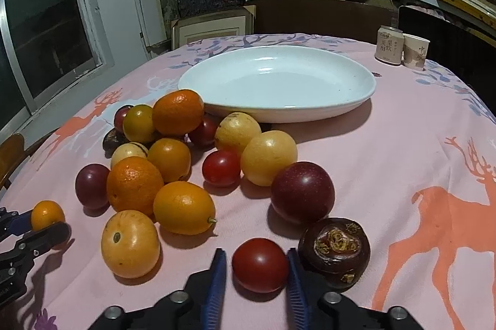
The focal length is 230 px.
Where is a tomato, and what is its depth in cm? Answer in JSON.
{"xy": [260, 265], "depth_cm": 10.7}
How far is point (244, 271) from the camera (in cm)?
10.8
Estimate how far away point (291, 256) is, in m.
0.12
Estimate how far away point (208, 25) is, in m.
1.16
